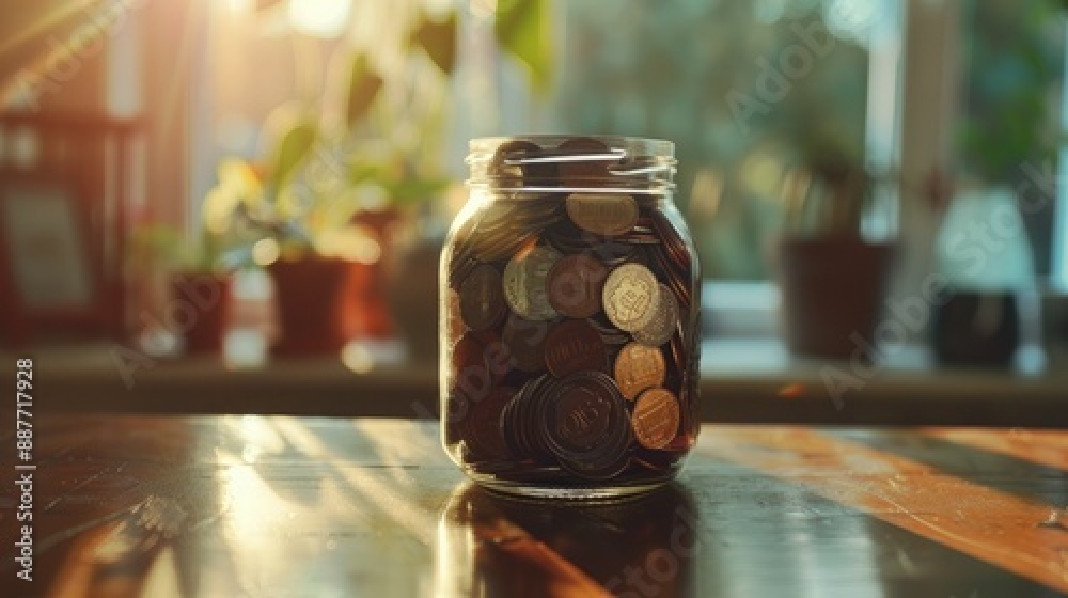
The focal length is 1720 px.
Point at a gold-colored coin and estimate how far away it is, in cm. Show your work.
Location: (631, 297)
Edge pixels: (629, 332), (633, 263)
Size in pixels = √((633 − 629)² + (332 − 263)²) = 69 px
True size ≈ 2.4 cm
Distance = focal length × true size / size in pixels = 1720 × 2.4 / 69 = 59.8 cm
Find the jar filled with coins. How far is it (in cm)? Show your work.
Location: (569, 319)
Edge pixels: (569, 139), (569, 494)
Size in pixels = 494 − 139 = 355 px
True size ≈ 12.5 cm
Distance = focal length × true size / size in pixels = 1720 × 12.5 / 355 = 60.6 cm
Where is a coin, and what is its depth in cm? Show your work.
Location: (588, 426)
Edge pixels: (575, 374), (601, 477)
Size in pixels = √((601 − 575)² + (477 − 374)²) = 106 px
True size ≈ 3.6 cm
Distance = focal length × true size / size in pixels = 1720 × 3.6 / 106 = 58.4 cm
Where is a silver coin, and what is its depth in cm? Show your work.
Location: (530, 282)
Edge pixels: (528, 319), (532, 246)
Size in pixels = √((532 − 528)² + (319 − 246)²) = 73 px
True size ≈ 2.5 cm
Distance = focal length × true size / size in pixels = 1720 × 2.5 / 73 = 58.9 cm
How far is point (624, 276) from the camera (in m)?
0.60
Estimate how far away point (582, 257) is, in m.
0.60
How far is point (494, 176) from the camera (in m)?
0.63
